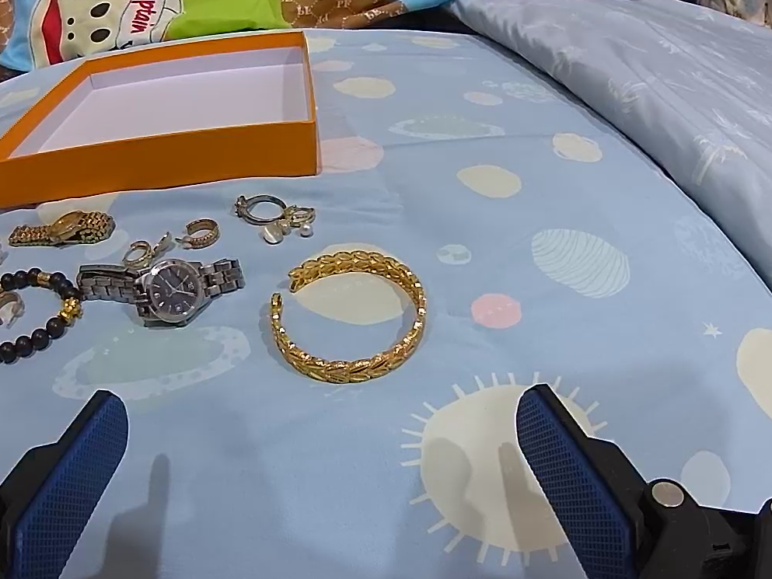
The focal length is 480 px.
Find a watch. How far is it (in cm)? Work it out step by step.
Pixel: (167, 294)
Endpoints: (159, 261), (162, 326)
Span in the image = sqrt((162 - 159)^2 + (326 - 261)^2) = 65 px
Real span ≈ 2.5 cm
Distance = focal length * real span / span in the image = 480 * 2.5 / 65 = 18.5 cm
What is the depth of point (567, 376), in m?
0.151
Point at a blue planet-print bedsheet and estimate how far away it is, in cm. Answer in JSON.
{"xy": [302, 561], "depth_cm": 11.1}
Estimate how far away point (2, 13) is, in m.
0.518
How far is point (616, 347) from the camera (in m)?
0.157
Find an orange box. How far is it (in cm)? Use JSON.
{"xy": [167, 116], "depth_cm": 33.1}
